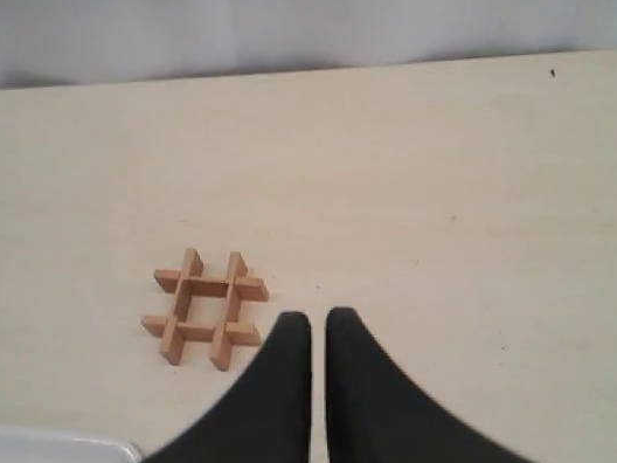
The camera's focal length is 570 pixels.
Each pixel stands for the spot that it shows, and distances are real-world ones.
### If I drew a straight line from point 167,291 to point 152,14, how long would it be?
9.3 inches

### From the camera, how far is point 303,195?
17.2 inches

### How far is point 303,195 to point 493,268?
5.7 inches

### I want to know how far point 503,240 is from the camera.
15.7 inches

